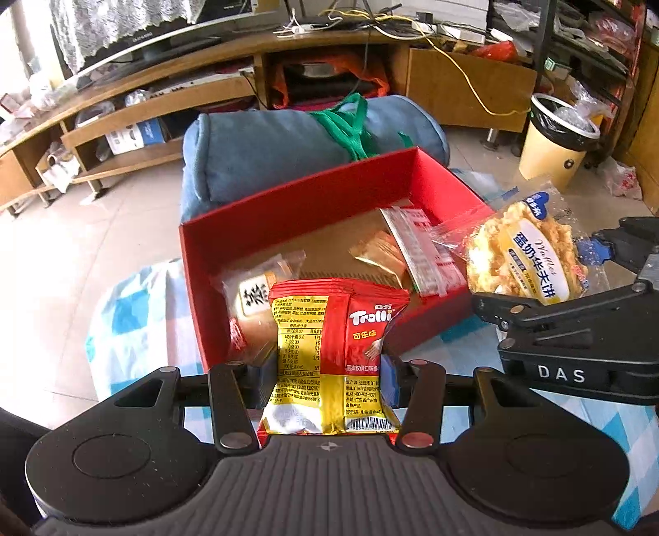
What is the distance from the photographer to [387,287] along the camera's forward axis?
0.153 m

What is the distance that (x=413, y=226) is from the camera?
0.315m

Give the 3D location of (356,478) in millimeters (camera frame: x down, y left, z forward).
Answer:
(38, -5, 49)

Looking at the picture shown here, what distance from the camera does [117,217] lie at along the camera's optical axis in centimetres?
79.6

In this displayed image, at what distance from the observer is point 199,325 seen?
204mm

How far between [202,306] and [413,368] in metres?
0.182

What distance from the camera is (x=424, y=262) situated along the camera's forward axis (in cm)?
28.6

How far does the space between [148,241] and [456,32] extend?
108.7 centimetres

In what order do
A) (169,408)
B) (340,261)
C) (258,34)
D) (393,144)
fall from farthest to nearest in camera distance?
1. (258,34)
2. (393,144)
3. (340,261)
4. (169,408)

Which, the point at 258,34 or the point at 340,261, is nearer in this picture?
the point at 340,261

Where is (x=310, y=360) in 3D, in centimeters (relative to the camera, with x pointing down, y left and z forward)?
(3.7, 0.9, 13.4)

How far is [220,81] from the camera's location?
61.8cm

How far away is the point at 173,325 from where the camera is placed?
0.281 m

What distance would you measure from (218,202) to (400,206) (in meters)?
0.206

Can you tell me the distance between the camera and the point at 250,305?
0.714 ft

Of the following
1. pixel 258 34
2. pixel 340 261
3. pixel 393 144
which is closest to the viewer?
pixel 340 261

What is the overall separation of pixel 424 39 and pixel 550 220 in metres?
0.763

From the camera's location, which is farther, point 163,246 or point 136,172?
point 136,172

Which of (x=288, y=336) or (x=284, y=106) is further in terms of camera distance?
(x=284, y=106)

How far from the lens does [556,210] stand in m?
0.148

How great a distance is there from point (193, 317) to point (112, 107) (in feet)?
2.899

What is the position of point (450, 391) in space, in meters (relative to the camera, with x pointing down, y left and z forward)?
(0.036, -0.038, 0.088)

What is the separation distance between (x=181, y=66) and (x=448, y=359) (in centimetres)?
83.8
